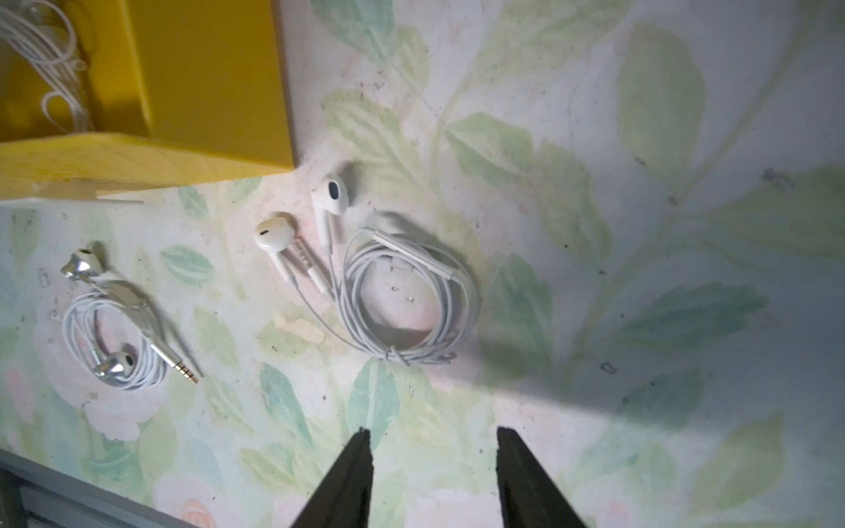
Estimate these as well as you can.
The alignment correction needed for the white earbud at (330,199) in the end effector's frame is 41mm left and 58mm up.
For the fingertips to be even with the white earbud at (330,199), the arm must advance 61mm.
